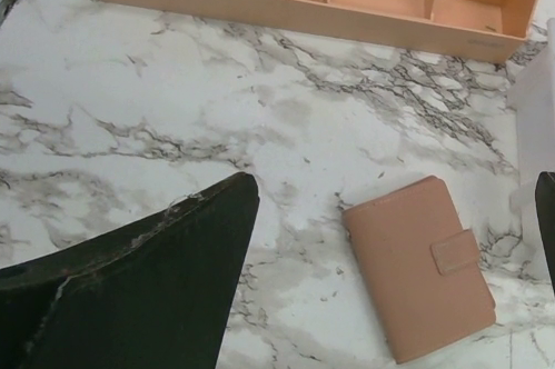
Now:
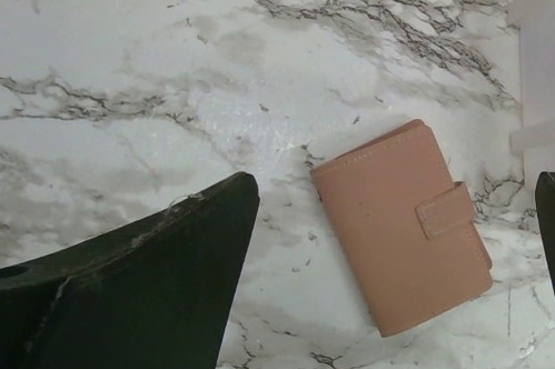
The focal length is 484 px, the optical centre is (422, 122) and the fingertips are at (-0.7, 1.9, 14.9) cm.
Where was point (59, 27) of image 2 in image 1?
[154, 87]
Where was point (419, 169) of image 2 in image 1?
[434, 213]
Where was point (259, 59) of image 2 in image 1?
[305, 121]
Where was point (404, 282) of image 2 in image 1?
[418, 312]
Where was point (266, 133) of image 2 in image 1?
[307, 181]
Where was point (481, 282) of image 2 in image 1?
[486, 318]
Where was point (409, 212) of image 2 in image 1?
[425, 249]
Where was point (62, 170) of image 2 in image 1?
[140, 199]
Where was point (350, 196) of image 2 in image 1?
[375, 233]
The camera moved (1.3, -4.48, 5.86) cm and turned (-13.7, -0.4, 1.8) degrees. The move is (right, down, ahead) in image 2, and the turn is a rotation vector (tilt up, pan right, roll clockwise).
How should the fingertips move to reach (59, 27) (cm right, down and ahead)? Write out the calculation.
In image 1: (154, 87)
Lens distortion: small
Corrected for the turn = (154, 87) rotated by (13.7, 0.4, -1.8) degrees = (144, -24)
Shift in x = 144 - 59 = 85 px
Pixels from centre = 144 - 422 = -278 px
Depth = (focal length * move right - pixels from centre * move ahead) / shift = (484 * 1.3 - (-278) * 5.86) / 85 = (629.2 - (-1629.08)) / 85 = 2258.28 / 85 = 26.6 cm
Right of the camera ≈ -20.2 cm
Down from the camera ≈ -5.3 cm
From the fingertips = (right, down, depth) - fingertips = (-20.2, -5.3, 26.6) - (-0.7, 1.9, 14.9) = (-19.5, -7.2, 11.7) cm
Between the fingers? no
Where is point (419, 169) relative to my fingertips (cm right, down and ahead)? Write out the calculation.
In image 1: (434, 213)
Lens distortion: small
Corrected for the turn = (434, 213) rotated by (13.7, 0.4, -1.8) degrees = (438, 96)
Shift in y = 96 - 169 = -73 px
Pixels from centre = 96 - 122 = -26 px
Depth = (focal length * move down - pixels from centre * move ahead) / shift = (484 * (-4.48) - (-26) * 5.86) / (-73) = (-2168.32 - (-152.36)) / (-73) = -2015.96 / (-73) = 27.6 cm
Right of the camera = (x - centre x) * depth / focal length = (419 - 422) * 27.6 / 484 = -0.2 cm
Down from the camera = (y - centre y) * depth / focal length = (169 - 122) * 27.6 / 484 = 2.7 cm
From the fingertips = (right, down, depth) - fingertips = (-0.2, 2.7, 27.6) - (-0.7, 1.9, 14.9) = (0.5, 0.8, 12.7) cm
Between the fingers? no
